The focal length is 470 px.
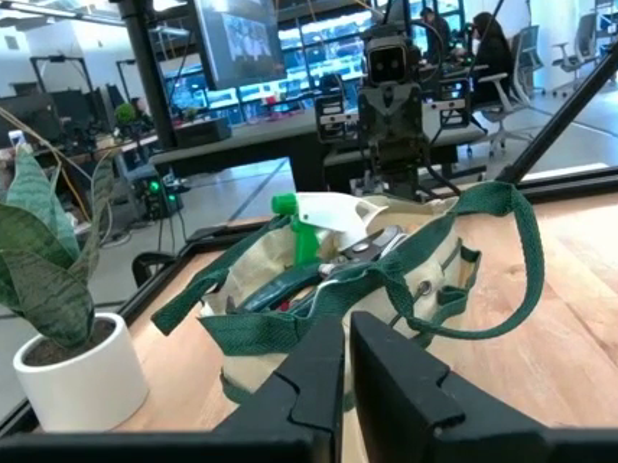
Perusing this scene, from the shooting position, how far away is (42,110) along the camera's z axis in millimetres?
4524

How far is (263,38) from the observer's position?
54.42 inches

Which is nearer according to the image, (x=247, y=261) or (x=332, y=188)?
(x=247, y=261)

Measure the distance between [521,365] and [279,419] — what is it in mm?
359

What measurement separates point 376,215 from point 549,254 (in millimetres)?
294

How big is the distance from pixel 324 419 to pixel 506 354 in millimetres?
367

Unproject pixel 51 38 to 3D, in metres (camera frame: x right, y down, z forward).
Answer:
(-2.670, -2.003, 4.804)

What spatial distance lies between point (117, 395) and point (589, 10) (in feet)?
17.748

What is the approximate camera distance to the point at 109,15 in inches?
192.22

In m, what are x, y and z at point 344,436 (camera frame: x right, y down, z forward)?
(0.025, 0.146, 0.328)

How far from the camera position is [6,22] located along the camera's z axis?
14.755 feet

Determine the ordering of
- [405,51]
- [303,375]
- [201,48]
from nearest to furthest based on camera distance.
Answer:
[303,375], [405,51], [201,48]

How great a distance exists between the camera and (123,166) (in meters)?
4.908

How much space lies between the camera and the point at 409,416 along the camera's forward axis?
0.215ft

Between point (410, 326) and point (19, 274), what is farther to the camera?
point (19, 274)

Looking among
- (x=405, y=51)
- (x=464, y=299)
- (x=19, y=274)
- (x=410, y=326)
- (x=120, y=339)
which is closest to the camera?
(x=410, y=326)

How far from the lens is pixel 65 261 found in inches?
13.96

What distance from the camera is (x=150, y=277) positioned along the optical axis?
2.239ft

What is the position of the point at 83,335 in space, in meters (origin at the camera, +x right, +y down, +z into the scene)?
(-0.195, 0.090, 0.393)

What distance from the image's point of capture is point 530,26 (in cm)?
456.3

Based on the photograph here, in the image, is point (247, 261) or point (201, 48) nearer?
point (247, 261)

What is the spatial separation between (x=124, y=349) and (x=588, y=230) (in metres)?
0.547

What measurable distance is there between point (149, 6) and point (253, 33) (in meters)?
0.288
